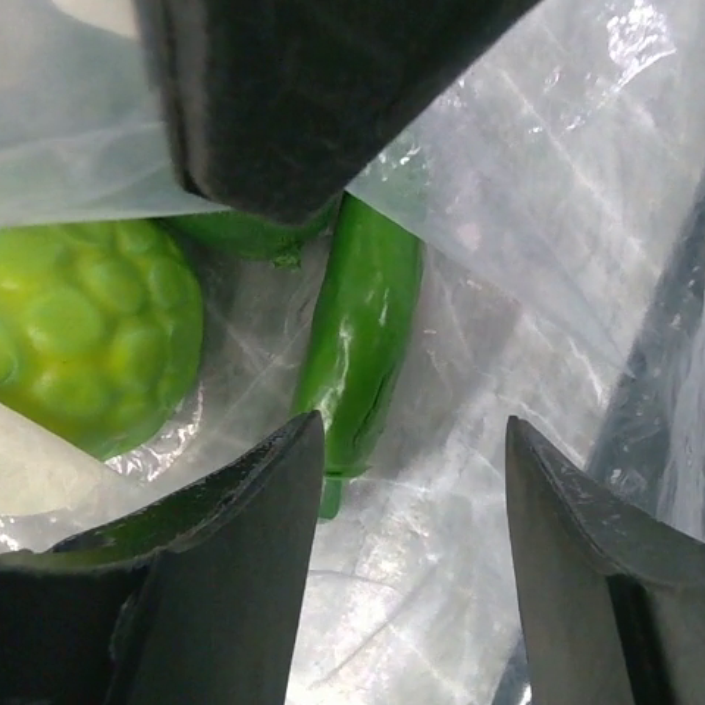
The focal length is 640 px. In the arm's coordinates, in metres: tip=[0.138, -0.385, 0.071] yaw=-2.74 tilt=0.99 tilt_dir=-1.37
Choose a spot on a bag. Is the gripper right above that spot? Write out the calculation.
Bag: at (583, 191)
Spot straight below the gripper: (382, 425)
Gap right in the picture ≈ 0.075 m
Gap up in the picture ≈ 0.083 m
Picture right, in the arm's axes = (cos(yaw), sin(yaw)) = (cos(-2.74), sin(-2.74)) = (-0.920, -0.391)
Picture up, in the arm's axes = (-sin(yaw), cos(yaw)) = (0.391, -0.920)
Move = gap right · picture right + gap up · picture up = 0.075 · (-0.920, -0.391) + 0.083 · (0.391, -0.920) = (-0.037, -0.106) m
Goal = tip + move = (0.138, -0.385) + (-0.037, -0.106) = (0.101, -0.491) m
Distance to move = √((-0.037)² + (-0.106)²) = 0.112 m
Lined up (within 0.02 m)? 0.112 ≥ 0.02, so no
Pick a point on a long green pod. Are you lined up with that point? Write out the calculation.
Long green pod: at (363, 331)
Spot straight below the gripper: (382, 425)
Gap right in the picture ≈ -0.007 m
Gap up in the picture ≈ 0.027 m
Picture right, in the arm's axes = (cos(yaw), sin(yaw)) = (cos(-2.74), sin(-2.74)) = (-0.920, -0.391)
Picture up, in the arm's axes = (-sin(yaw), cos(yaw)) = (0.391, -0.920)
Move = gap right · picture right + gap up · picture up = -0.007 · (-0.920, -0.391) + 0.027 · (0.391, -0.920) = (0.017, -0.022) m
Goal = tip + move = (0.138, -0.385) + (0.017, -0.022) = (0.155, -0.407) m
Distance to move = √(0.017² + (-0.022)²) = 0.028 m
Lined up (within 0.02 m)? 0.028 ≥ 0.02, so no
